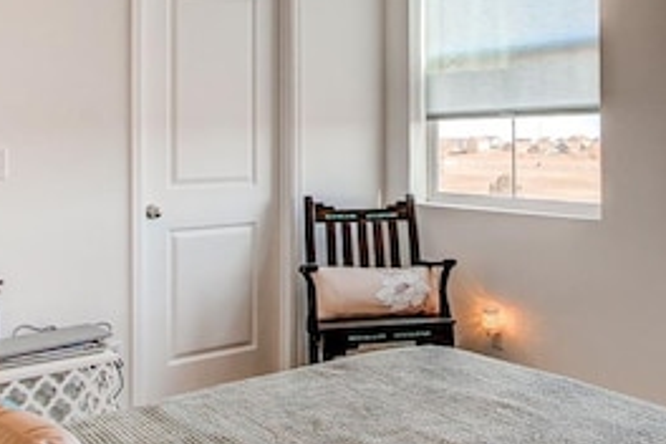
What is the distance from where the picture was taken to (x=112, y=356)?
3142mm

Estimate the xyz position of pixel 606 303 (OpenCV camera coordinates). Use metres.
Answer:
(1.09, 0.32, 3.11)

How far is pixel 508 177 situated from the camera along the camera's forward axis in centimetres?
363

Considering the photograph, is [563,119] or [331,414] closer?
[331,414]

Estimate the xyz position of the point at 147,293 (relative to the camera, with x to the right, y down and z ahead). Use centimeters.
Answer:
(-77, 28, 364)

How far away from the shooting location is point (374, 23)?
410cm

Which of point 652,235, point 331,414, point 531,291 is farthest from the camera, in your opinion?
point 531,291

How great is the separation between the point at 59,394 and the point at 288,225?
129 centimetres

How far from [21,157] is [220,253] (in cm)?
100

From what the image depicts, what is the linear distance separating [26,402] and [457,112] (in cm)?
214

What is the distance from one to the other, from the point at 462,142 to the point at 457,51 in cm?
45

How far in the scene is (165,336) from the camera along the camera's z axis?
12.2 feet

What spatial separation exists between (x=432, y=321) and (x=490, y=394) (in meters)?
1.46

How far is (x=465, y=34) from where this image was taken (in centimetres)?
372

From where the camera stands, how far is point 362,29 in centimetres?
406

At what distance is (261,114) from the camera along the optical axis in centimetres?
389

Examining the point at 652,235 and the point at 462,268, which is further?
the point at 462,268

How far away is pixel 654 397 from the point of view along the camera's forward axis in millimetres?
2962

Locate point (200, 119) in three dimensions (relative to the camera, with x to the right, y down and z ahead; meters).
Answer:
(-0.59, -0.48, 3.71)

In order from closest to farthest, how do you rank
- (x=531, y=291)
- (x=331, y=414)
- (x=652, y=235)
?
(x=331, y=414) < (x=652, y=235) < (x=531, y=291)

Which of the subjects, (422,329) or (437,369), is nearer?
(437,369)

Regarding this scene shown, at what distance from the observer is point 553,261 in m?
3.32

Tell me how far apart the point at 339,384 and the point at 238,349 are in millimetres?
1908
